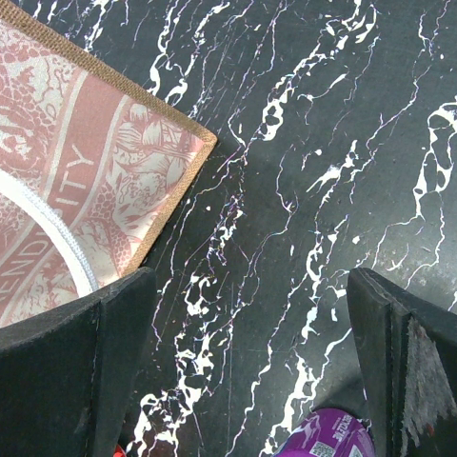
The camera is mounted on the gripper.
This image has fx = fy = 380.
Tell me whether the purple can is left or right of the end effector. right
